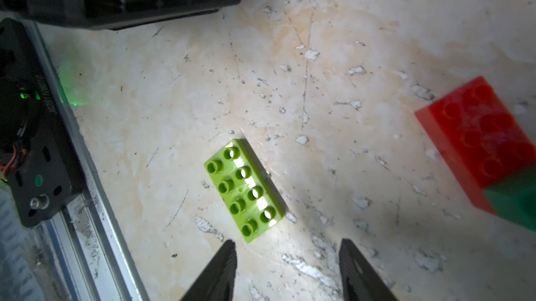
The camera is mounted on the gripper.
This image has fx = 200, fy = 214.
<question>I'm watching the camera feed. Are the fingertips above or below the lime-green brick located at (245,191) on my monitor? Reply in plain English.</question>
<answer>In the picture, the fingertips are below the lime-green brick located at (245,191).</answer>
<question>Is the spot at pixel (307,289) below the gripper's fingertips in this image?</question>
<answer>Yes.</answer>
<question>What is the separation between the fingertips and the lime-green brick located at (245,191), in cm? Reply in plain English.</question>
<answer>Distance from the fingertips to the lime-green brick located at (245,191): 5.3 cm.</answer>
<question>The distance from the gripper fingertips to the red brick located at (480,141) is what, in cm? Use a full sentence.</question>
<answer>Measured from the fingertips, the red brick located at (480,141) is 11.4 cm away.</answer>
